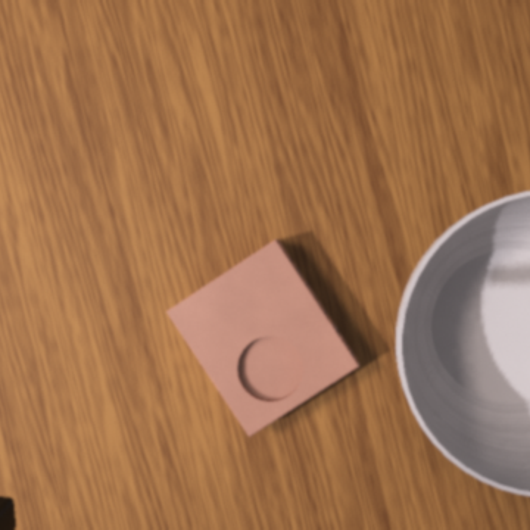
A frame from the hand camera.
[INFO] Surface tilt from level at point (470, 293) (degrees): 0
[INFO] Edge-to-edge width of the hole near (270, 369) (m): 0.031
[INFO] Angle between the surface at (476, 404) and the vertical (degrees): 42
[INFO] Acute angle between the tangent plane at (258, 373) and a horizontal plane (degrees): 0
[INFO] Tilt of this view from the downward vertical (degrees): 6
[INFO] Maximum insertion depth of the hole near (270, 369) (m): 0.004
